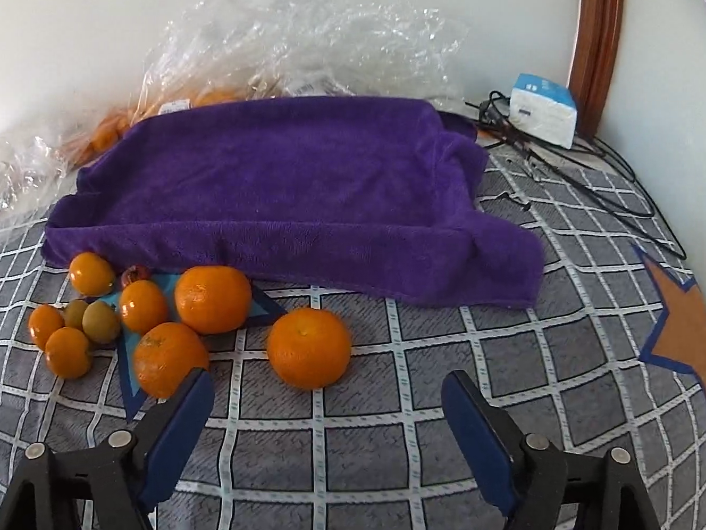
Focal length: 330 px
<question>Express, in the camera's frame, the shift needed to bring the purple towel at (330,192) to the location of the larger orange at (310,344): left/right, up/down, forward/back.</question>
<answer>Left 0.010 m, down 0.096 m and back 0.097 m.</answer>
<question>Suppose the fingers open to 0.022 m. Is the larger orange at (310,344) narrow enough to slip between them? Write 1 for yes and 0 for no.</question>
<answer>0</answer>
